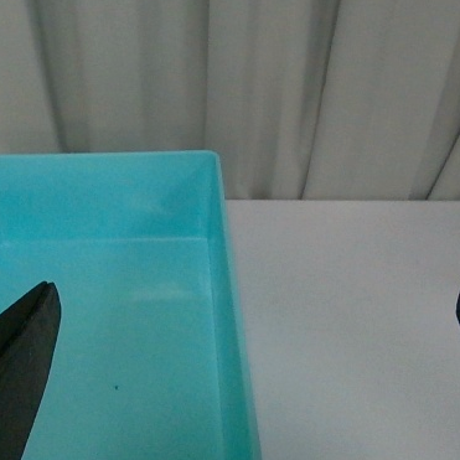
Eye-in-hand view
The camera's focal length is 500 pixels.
[request] Which way is the teal bin located at (109, 288) from the gripper, left or right?
[reply] I'd say left.
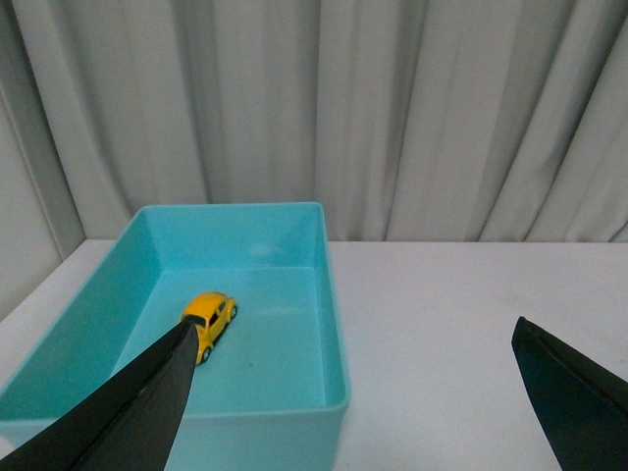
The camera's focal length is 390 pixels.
[request] Which way is the beetle from the gripper, left or right?
[reply] I'd say left.
